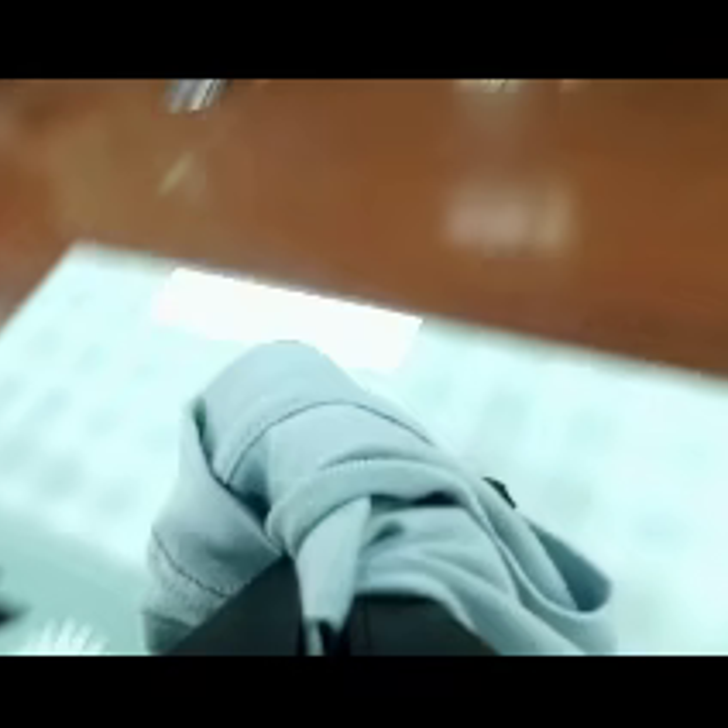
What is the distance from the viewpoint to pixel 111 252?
94.9cm

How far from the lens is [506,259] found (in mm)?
803

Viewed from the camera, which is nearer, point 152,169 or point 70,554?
point 70,554

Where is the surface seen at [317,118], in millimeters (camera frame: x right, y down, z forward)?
(-59, -308, 1008)

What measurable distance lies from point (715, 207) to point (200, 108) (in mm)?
664

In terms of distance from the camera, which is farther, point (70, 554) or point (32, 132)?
point (32, 132)

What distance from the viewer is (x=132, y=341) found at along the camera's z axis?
33.65 inches

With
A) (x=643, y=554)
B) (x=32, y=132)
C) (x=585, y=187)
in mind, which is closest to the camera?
(x=643, y=554)

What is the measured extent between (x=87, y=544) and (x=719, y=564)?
539mm

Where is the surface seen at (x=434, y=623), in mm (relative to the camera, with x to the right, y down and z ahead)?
(13, 47, 142)

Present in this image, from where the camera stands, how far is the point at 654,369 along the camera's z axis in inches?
27.28

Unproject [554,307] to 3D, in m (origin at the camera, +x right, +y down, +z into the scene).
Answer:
(0.178, -0.053, 0.755)

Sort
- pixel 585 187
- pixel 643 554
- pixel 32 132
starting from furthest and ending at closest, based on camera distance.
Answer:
pixel 32 132
pixel 585 187
pixel 643 554

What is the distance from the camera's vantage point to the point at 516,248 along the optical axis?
806 mm

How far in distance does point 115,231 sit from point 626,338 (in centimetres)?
61.4

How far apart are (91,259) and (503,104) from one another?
521mm

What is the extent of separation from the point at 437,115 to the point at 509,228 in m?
0.21

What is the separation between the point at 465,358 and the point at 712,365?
20.8 centimetres

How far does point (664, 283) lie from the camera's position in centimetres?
74.1

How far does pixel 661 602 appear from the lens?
578 millimetres

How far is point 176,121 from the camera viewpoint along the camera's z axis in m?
1.08

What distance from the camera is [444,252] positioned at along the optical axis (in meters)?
0.83
